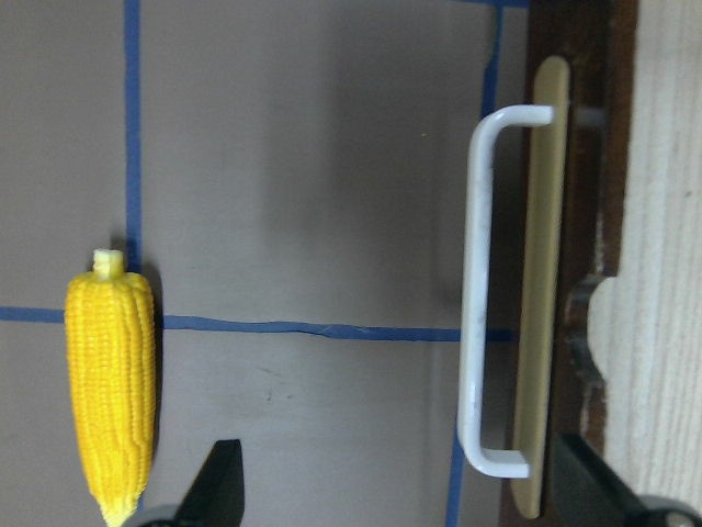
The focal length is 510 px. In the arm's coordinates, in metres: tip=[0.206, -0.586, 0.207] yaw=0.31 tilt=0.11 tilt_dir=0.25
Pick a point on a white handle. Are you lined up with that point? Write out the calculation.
White handle: at (502, 463)
Where the gripper would land: (341, 310)
Error right in the picture ≈ 0.062 m
Error up in the picture ≈ -0.045 m
Picture right, in the arm's axes = (cos(yaw), sin(yaw)) = (cos(0.31), sin(0.31)) = (0.952, 0.305)
Picture up, in the arm's axes = (-sin(yaw), cos(yaw)) = (-0.305, 0.952)
Move = error right × picture right + error up × picture up = 0.062 × (0.952, 0.305) + (-0.045) × (-0.305, 0.952) = (0.073, -0.024) m
Goal = tip + move = (0.206, -0.586) + (0.073, -0.024) = (0.279, -0.610) m
Length of the move = √(0.073² + (-0.024)²) = 0.077 m
Lined up (within 0.02 m)? 0.077 ≥ 0.02, so no
